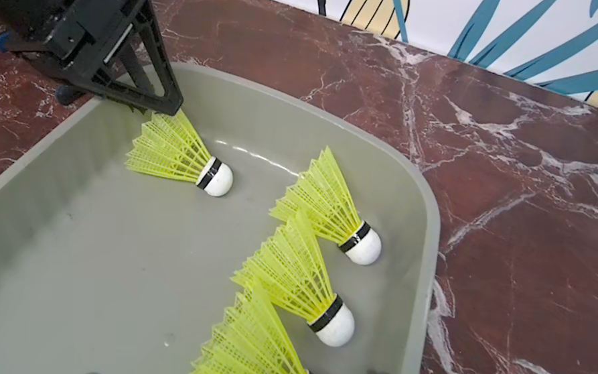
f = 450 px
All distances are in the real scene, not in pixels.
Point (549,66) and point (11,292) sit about 59 cm from each other.
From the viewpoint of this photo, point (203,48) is 48 cm away.
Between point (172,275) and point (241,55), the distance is 26 cm.
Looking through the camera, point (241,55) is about 49 cm away.
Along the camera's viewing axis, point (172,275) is 31 cm out.
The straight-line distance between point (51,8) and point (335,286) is 25 cm.
